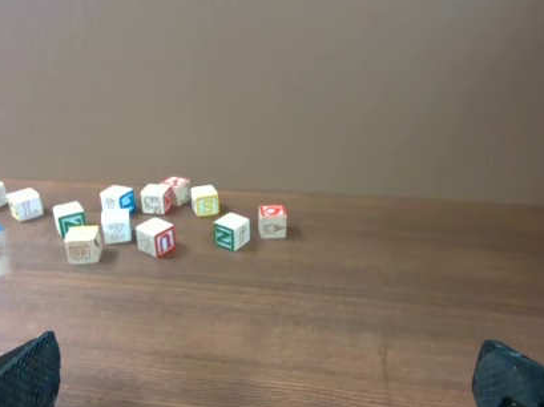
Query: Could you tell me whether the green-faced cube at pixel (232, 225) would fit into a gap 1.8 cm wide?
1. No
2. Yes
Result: 1
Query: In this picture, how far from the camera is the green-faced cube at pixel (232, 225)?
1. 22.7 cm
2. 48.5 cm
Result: 2
